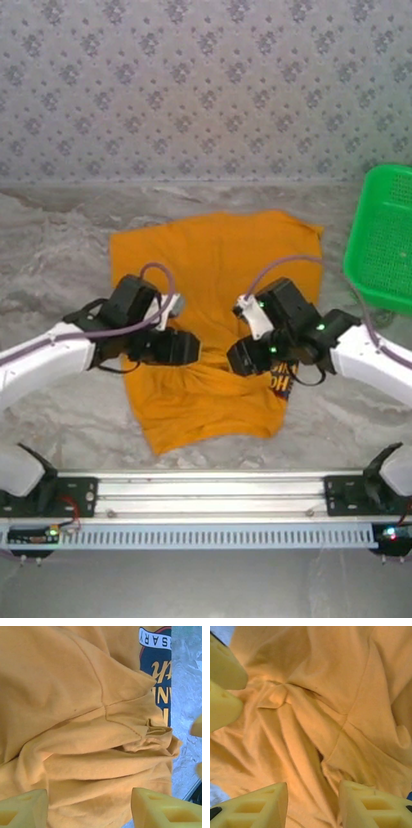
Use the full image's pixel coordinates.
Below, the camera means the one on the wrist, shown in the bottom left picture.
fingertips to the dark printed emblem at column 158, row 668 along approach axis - 7 inches
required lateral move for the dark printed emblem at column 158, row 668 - right
